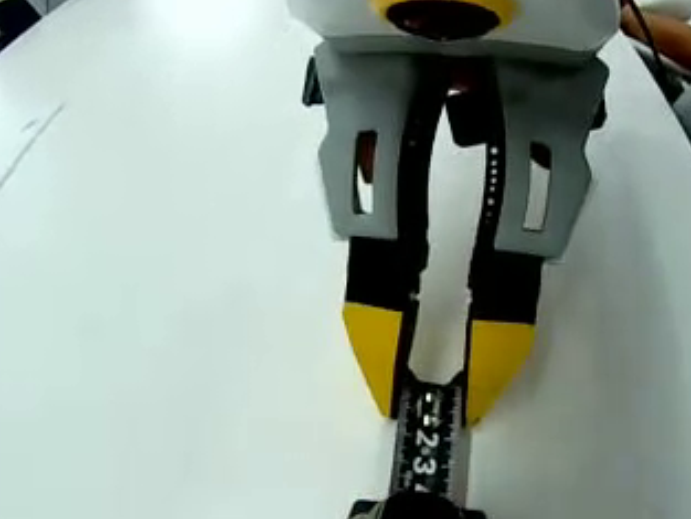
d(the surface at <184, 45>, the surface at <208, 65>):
4 inches.
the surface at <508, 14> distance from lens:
3 inches.
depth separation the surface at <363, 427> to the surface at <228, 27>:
12 inches.
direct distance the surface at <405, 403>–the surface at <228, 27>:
19 inches.
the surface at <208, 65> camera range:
16 inches.
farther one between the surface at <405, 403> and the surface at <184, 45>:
The surface at <184, 45>.
